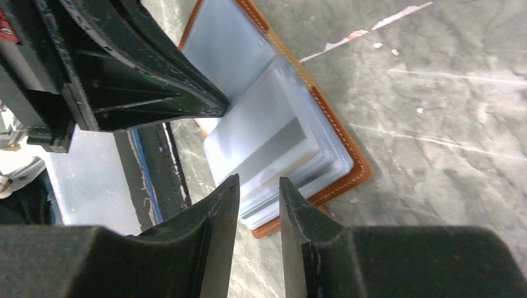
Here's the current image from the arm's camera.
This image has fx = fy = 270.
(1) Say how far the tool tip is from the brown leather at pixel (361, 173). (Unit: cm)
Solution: 5.5 cm.
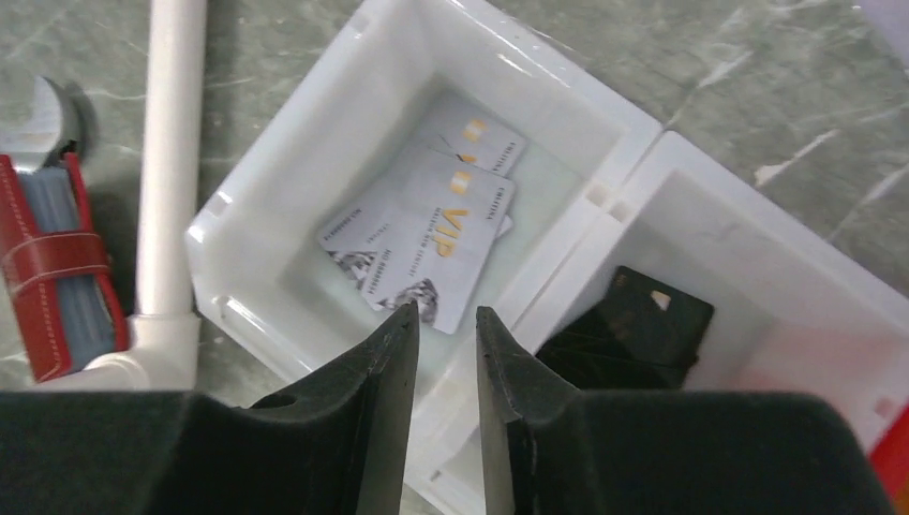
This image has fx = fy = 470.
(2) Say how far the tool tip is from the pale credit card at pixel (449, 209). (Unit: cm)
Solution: 10.5 cm.
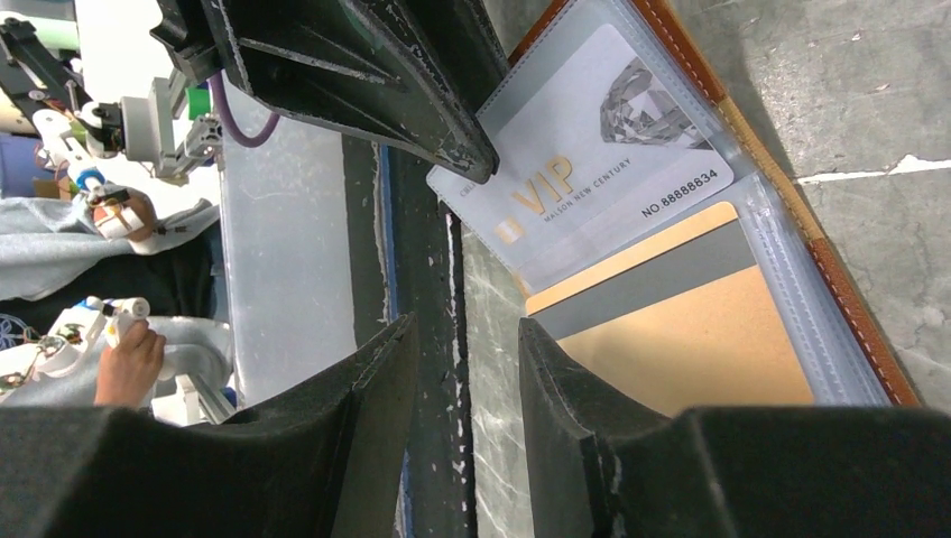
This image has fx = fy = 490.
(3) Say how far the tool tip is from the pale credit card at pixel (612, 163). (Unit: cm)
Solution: 6.6 cm.
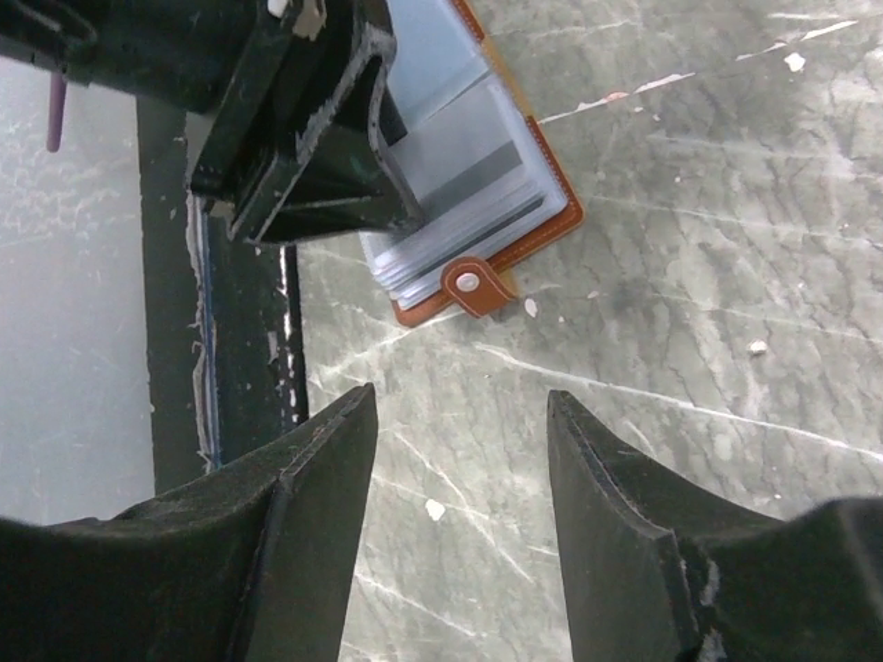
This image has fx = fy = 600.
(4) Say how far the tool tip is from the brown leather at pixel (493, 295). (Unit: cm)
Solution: 11.2 cm.
